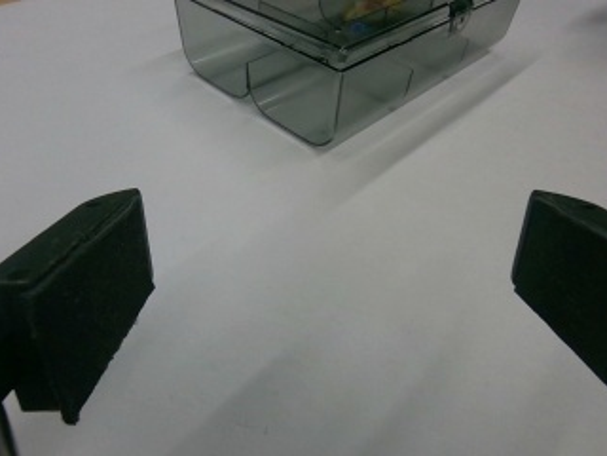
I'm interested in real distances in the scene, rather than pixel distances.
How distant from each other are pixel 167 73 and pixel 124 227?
8.03 inches

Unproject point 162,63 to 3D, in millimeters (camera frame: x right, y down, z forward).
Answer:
(-91, -105, 263)

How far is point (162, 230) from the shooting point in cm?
16.7

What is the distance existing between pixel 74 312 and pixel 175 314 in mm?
77

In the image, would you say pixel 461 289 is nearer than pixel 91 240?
No

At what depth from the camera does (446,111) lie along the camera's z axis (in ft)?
0.78

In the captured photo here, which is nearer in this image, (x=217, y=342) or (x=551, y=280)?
(x=551, y=280)

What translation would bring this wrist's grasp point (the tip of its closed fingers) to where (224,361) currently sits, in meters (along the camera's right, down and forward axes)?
(-0.034, 0.040, 0.019)

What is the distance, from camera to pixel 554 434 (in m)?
0.12

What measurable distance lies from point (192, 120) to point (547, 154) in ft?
0.61

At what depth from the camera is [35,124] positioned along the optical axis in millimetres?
213

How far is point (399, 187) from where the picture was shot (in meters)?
0.19

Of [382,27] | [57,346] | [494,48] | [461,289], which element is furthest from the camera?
[494,48]

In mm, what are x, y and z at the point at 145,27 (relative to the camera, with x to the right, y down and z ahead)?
(-115, -146, 298)

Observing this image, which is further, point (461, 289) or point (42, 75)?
point (42, 75)

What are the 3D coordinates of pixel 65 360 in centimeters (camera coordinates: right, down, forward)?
(-3.8, 2.1, 6.5)

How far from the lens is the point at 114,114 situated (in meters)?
0.22

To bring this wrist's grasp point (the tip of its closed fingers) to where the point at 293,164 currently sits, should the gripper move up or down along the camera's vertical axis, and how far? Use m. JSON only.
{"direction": "up", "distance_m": 0.033}

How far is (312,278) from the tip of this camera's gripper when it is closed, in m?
0.05

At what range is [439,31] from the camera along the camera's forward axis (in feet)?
0.68

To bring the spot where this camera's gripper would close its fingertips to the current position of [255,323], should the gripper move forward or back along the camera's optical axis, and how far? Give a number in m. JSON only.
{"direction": "forward", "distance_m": 0.028}

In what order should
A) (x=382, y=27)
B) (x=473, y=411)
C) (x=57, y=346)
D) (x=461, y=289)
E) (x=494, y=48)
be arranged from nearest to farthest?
1. (x=57, y=346)
2. (x=473, y=411)
3. (x=461, y=289)
4. (x=382, y=27)
5. (x=494, y=48)

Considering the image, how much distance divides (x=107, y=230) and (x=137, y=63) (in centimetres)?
22.5

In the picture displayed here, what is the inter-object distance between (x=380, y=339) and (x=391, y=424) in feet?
0.09

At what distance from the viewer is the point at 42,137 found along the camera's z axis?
0.676 feet

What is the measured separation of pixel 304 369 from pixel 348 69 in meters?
0.12

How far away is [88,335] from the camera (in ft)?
0.23
